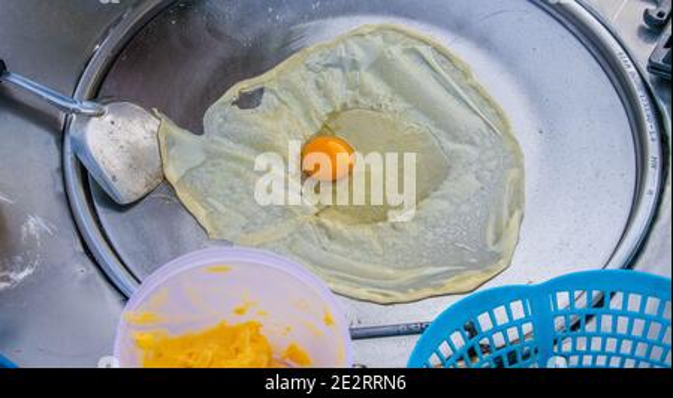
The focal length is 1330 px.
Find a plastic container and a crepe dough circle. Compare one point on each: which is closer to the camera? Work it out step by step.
Plastic container: pixel (238, 301), depth ≈ 96.0 cm
Crepe dough circle: pixel (368, 117), depth ≈ 110.8 cm
Depths: 96.0 < 110.8
Closer: plastic container
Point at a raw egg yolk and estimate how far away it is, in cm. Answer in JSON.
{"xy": [328, 154], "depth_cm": 108.7}
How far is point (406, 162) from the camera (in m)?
1.09
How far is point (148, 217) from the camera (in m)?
1.08
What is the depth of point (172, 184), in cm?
109.2
